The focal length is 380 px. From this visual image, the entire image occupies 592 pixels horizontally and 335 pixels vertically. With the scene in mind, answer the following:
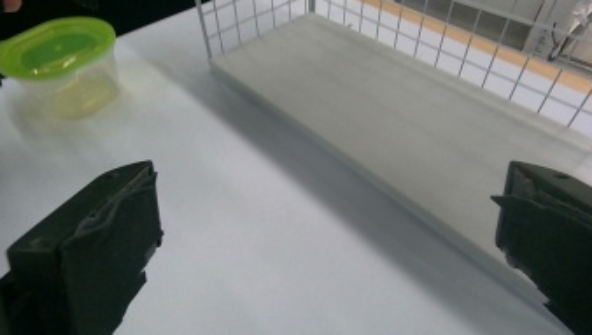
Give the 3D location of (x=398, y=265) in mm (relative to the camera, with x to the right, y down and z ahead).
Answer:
(68, 65, 254)

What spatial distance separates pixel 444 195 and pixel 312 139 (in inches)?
4.50

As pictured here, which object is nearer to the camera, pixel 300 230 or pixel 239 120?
pixel 300 230

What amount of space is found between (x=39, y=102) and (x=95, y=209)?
397mm

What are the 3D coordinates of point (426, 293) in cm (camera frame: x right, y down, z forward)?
(8.2, 7.9, 24.1)

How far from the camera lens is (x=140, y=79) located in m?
0.407

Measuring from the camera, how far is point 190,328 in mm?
235

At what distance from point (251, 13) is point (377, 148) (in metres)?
0.289

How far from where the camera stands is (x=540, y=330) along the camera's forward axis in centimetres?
22.3

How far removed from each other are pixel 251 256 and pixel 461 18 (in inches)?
68.55

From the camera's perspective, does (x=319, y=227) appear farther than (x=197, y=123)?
No

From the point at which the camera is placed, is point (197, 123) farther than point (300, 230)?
Yes

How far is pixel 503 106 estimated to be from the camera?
0.332m

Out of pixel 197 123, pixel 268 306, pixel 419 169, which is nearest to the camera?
pixel 268 306

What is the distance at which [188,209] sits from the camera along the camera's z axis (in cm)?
29.3

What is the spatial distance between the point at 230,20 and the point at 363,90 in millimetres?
229

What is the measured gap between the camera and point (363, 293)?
9.59 inches

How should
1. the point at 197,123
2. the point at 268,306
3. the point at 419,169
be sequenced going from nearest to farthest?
the point at 268,306, the point at 419,169, the point at 197,123

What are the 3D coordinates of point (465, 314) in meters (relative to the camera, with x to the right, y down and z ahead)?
(0.102, 0.089, 0.231)

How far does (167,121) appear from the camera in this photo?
0.361 metres

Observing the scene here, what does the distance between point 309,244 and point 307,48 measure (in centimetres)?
23.0

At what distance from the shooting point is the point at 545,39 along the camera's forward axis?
55.73 inches

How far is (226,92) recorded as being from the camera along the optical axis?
15.20 inches
